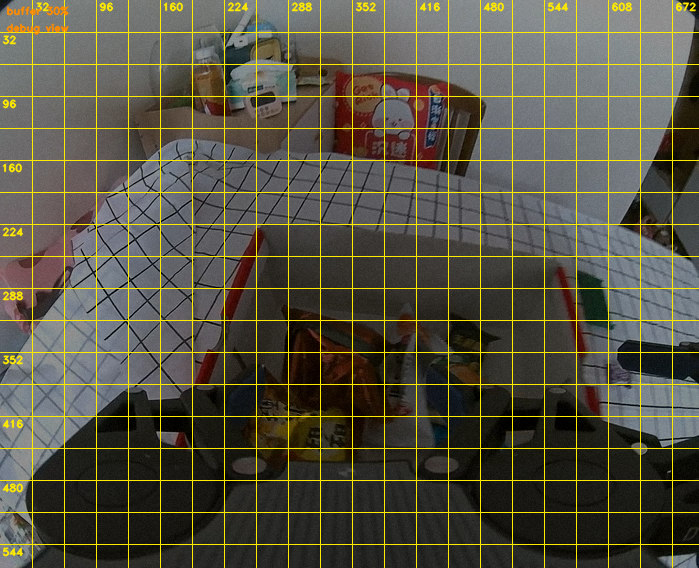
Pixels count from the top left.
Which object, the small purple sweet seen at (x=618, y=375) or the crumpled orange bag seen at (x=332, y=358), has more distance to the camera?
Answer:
The small purple sweet
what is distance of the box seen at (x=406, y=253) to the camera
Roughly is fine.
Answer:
274 mm
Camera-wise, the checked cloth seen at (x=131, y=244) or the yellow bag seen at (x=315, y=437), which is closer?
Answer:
The yellow bag
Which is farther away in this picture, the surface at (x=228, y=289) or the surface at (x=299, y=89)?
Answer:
The surface at (x=299, y=89)
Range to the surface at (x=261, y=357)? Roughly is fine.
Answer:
293 mm
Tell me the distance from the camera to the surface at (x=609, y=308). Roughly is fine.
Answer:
352 mm
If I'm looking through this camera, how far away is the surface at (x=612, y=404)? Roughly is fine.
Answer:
266 mm
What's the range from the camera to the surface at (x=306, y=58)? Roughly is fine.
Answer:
876 mm
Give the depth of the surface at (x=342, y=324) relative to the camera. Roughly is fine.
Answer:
238 mm
